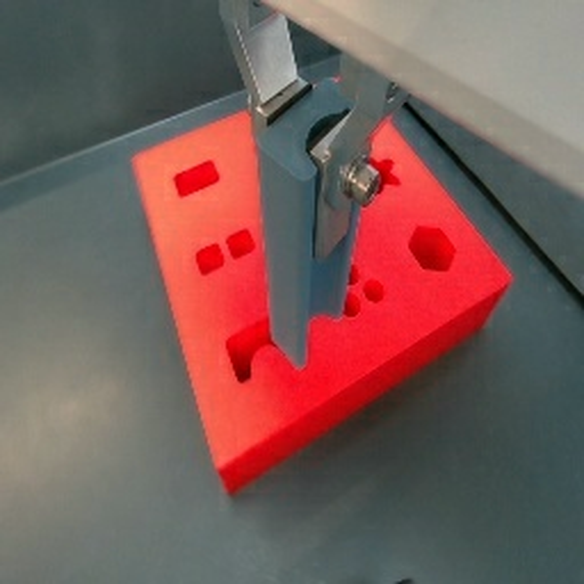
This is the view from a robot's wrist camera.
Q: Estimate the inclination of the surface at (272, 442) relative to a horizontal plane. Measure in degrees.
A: 89
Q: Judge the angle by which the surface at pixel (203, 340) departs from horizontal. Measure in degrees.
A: 0
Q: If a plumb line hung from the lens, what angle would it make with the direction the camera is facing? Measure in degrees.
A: 35
